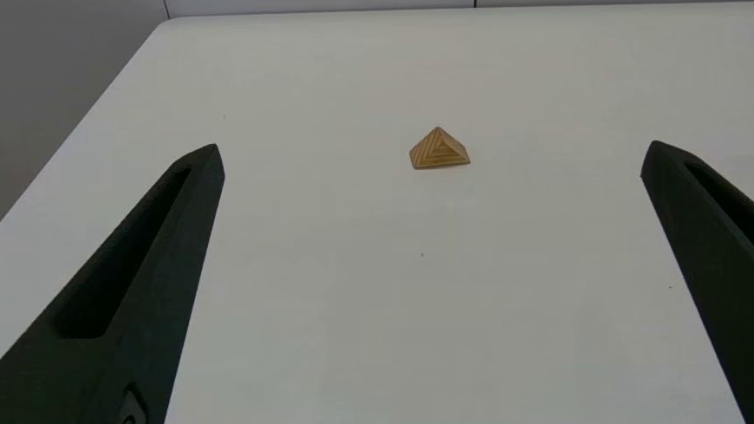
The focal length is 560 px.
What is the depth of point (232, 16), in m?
0.708
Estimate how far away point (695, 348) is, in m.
0.327
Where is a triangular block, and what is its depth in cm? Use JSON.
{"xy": [439, 152], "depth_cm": 45.9}
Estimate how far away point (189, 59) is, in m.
0.621
